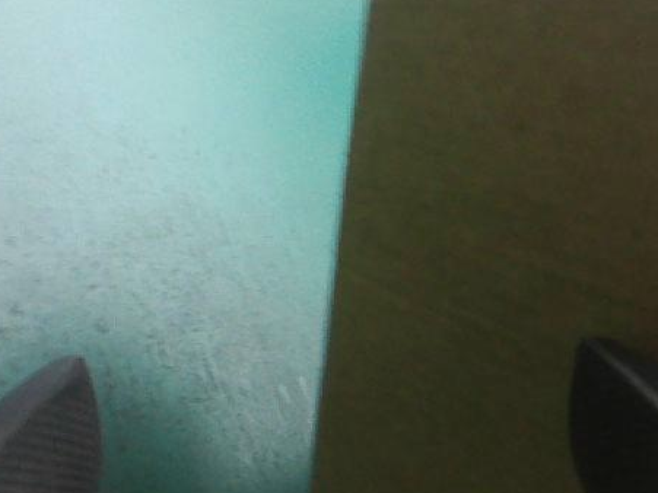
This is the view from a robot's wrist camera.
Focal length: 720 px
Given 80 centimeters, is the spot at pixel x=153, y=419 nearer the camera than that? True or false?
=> True.
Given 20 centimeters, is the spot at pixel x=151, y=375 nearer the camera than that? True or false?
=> False.
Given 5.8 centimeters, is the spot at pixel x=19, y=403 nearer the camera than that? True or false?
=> False.
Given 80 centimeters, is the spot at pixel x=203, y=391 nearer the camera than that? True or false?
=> True.
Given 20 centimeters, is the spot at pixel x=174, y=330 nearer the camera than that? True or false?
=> False.
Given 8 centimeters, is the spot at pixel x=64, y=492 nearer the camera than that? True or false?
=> False.
